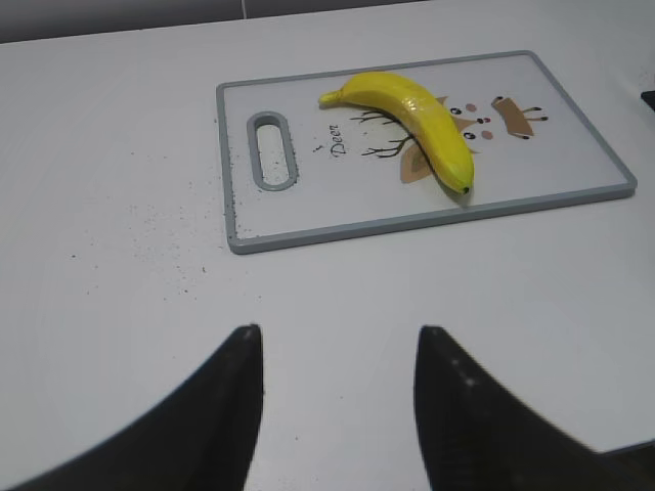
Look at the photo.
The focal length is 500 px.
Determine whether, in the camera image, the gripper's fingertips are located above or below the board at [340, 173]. below
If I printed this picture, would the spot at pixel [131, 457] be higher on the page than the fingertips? no
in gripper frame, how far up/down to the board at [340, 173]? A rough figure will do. 0.04 metres down
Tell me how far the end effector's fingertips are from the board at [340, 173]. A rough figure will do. 0.35 metres
